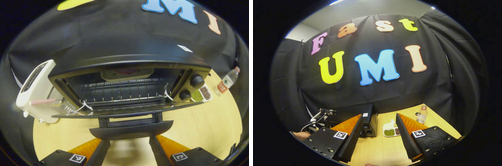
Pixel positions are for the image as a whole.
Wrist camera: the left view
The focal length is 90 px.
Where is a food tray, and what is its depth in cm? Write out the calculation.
Pixel: (127, 74)
Edge pixels: (101, 77), (153, 71)
Apparent size = √((153 − 101)² + (77 − 71)²) = 52 px
Physical size ≈ 16.0 cm
Depth = focal length × physical size ÷ apparent size = 90 × 16.0 ÷ 52 = 27.7 cm
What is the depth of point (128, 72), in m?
0.266
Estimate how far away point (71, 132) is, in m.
0.222
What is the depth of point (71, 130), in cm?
22.6
